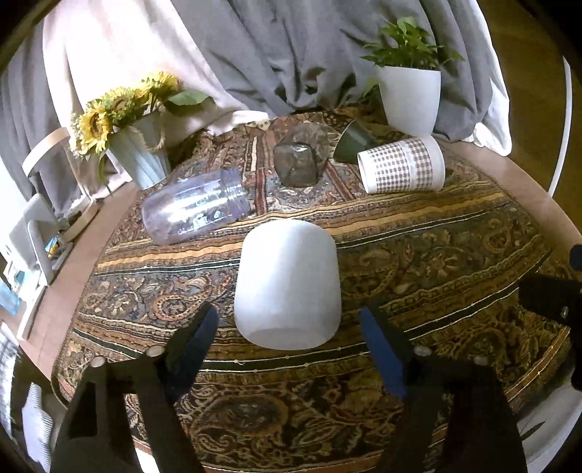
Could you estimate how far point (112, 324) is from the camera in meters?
0.186

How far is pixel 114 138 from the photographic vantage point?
1.052 feet

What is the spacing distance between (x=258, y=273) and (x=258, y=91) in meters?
0.510

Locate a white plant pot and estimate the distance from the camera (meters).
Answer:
(409, 98), 0.315 meters

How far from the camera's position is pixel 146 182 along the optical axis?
1.446ft

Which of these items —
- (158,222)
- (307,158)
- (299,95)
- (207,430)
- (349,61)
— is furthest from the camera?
(299,95)

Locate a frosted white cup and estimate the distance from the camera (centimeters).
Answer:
(287, 284), 11.6 centimeters

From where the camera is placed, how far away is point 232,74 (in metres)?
0.445

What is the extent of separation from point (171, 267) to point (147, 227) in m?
0.055

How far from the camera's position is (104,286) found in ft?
0.771

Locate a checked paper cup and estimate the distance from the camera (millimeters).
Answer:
(400, 166), 209 millimeters

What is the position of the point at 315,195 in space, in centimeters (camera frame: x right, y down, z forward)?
(3.4, -6.3, 27.2)

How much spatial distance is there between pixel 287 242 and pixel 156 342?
155mm

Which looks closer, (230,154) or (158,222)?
(158,222)

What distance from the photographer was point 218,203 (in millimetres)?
236

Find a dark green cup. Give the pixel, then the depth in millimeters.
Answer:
(351, 142), 281 millimeters

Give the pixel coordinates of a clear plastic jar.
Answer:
(195,206)

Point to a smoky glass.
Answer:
(300,158)

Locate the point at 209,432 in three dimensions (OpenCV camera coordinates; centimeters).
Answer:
(-5.5, 12.8, 10.7)

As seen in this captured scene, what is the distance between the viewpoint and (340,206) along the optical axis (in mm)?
248

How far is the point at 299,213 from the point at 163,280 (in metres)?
0.174

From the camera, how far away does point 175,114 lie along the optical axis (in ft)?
1.492

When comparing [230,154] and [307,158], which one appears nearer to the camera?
[307,158]
